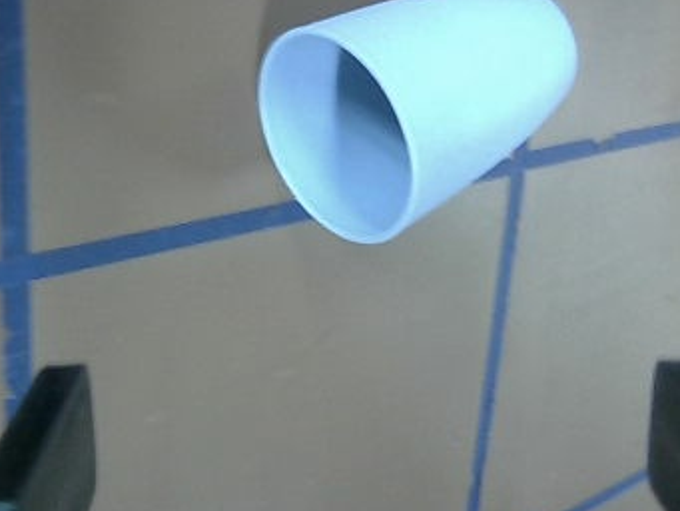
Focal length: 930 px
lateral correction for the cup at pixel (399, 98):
1.5 cm right
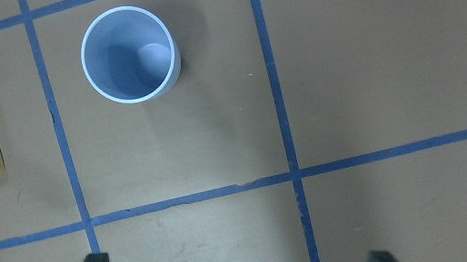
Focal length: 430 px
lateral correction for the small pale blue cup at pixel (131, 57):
9.6 cm left
